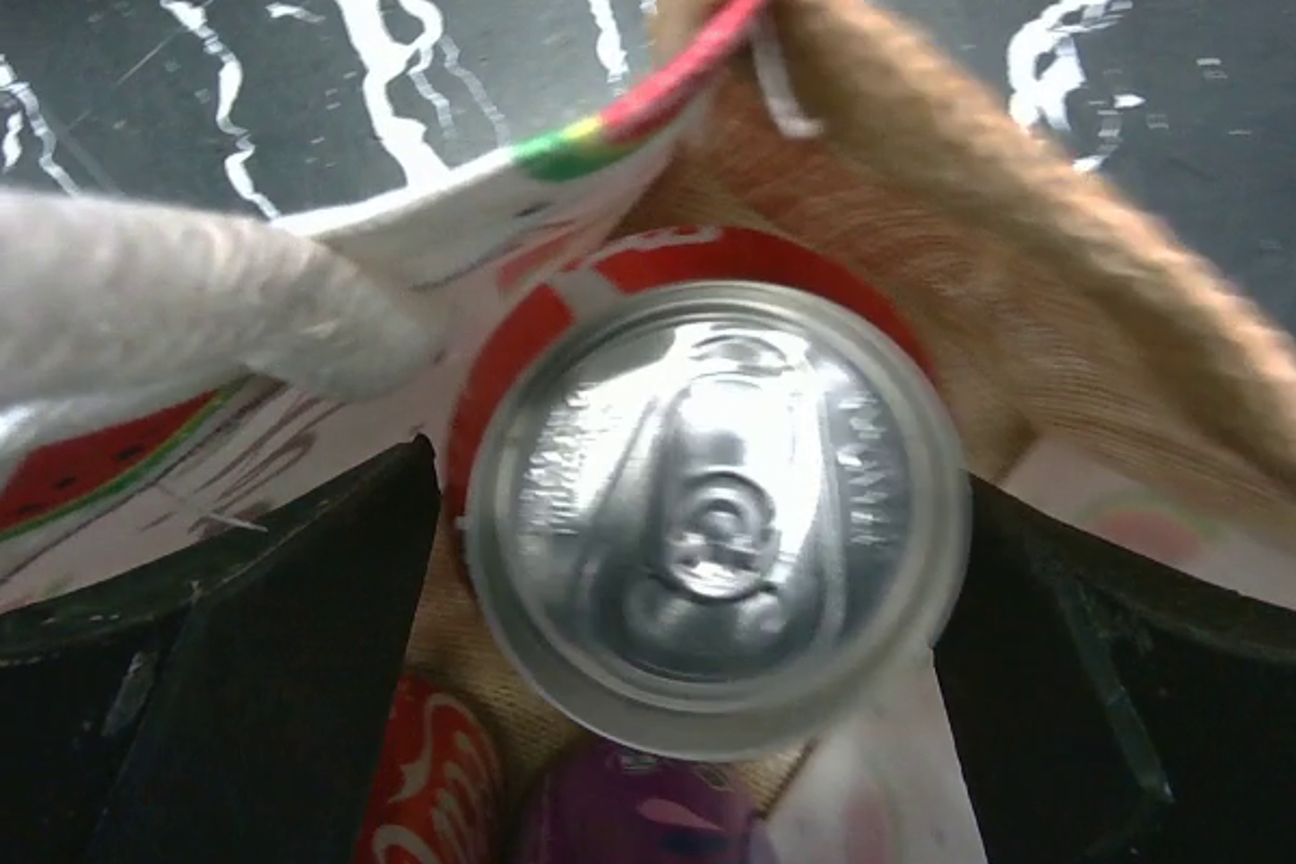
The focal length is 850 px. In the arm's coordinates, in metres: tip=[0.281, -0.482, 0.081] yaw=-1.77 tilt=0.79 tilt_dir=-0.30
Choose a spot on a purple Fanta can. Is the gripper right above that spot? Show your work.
Purple Fanta can: pixel (612, 811)
Where the gripper would land: (665, 469)
Gap right in the image ≈ -0.009 m
Gap up in the image ≈ -0.087 m
Image right, in the arm's axes = (cos(yaw), sin(yaw)) = (cos(-1.77), sin(-1.77)) = (-0.198, -0.980)
Image up, in the arm's axes = (-sin(yaw), cos(yaw)) = (0.980, -0.198)
Move = gap right × image right + gap up × image up = -0.009 × (-0.198, -0.980) + (-0.087) × (0.980, -0.198) = (-0.083, 0.026) m
Goal = tip + move = (0.281, -0.482) + (-0.083, 0.026) = (0.198, -0.456) m
Distance to move = √((-0.083)² + 0.026²) = 0.087 m
Lined up (within 0.02 m)? 0.087 ≥ 0.02, so no
